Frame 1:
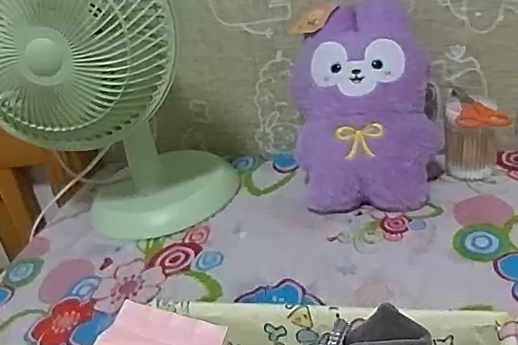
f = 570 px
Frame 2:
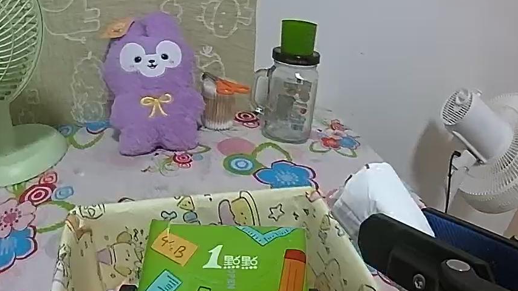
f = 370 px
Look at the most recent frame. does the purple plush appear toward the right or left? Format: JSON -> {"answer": "left"}
